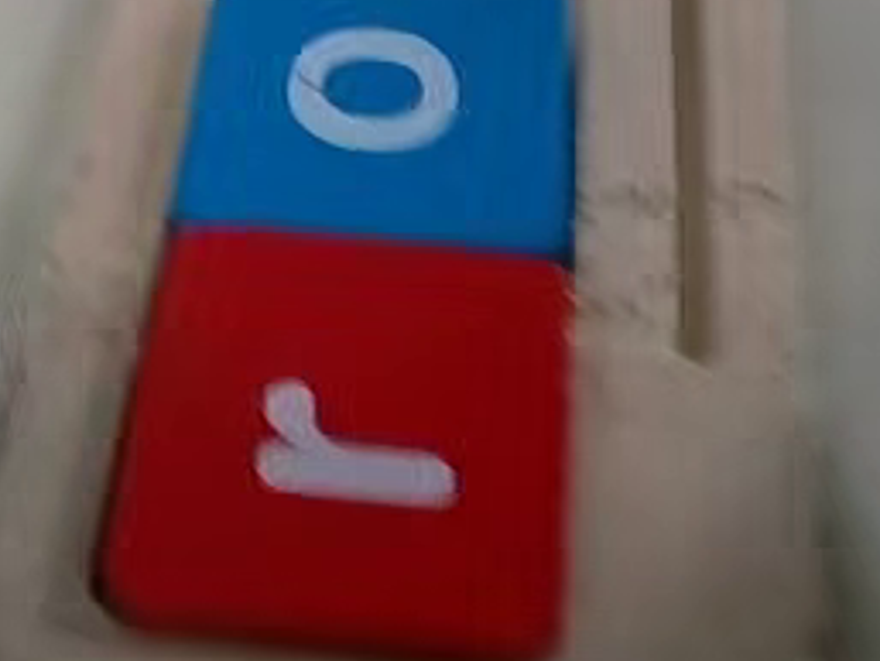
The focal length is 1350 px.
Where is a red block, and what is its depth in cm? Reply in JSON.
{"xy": [344, 446], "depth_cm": 9.2}
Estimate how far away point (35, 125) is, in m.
0.128
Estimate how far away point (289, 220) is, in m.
0.102
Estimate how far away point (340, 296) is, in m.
0.099
